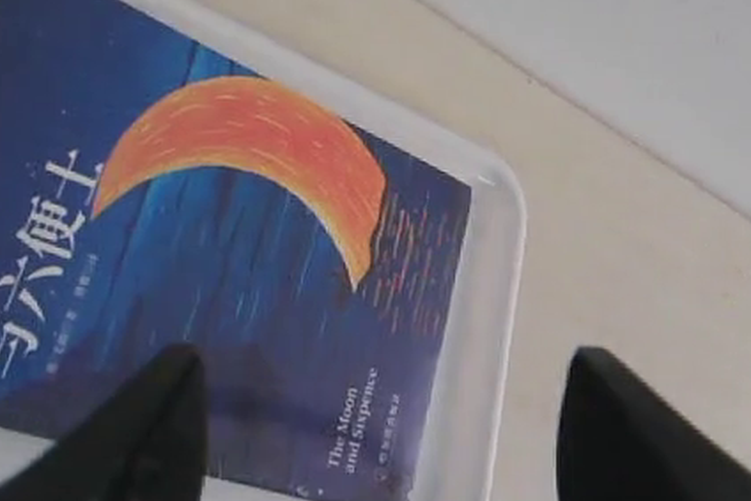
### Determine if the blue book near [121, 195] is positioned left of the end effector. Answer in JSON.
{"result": true}

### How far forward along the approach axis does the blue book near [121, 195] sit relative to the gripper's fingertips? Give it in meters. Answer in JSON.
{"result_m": 0.173}

